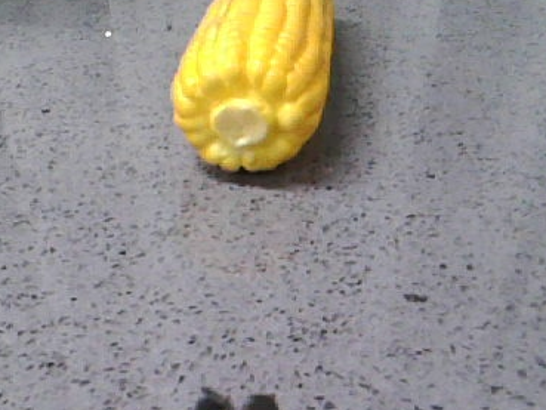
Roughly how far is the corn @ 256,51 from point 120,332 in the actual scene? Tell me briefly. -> From the corn @ 256,51 to point 120,332 it is 9.9 cm.
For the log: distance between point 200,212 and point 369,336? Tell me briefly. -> The segment joining point 200,212 and point 369,336 has a length of 7.2 cm.
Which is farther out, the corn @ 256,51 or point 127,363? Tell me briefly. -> Of the corn @ 256,51 and point 127,363, the more distant from the viewpoint is the corn @ 256,51.
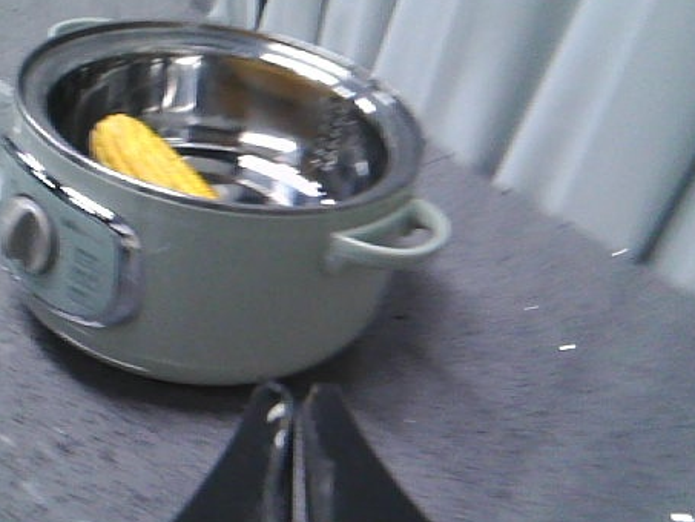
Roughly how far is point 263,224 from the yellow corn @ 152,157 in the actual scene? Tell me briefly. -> From point 263,224 to the yellow corn @ 152,157 it is 11.9 cm.
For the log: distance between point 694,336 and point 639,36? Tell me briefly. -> The segment joining point 694,336 and point 639,36 has a length of 24.2 cm.
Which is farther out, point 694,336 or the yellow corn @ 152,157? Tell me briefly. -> Of point 694,336 and the yellow corn @ 152,157, the more distant from the viewpoint is point 694,336.
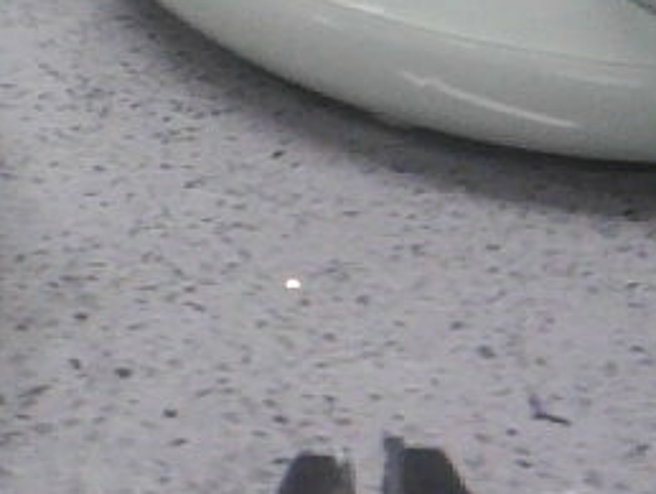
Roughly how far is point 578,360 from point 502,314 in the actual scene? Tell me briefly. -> From point 578,360 to point 502,314 it is 1.7 cm.
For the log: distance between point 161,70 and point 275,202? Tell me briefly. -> The segment joining point 161,70 and point 275,202 has a length of 6.0 cm.
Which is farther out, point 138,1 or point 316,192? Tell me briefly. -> Of point 138,1 and point 316,192, the more distant from the viewpoint is point 138,1.
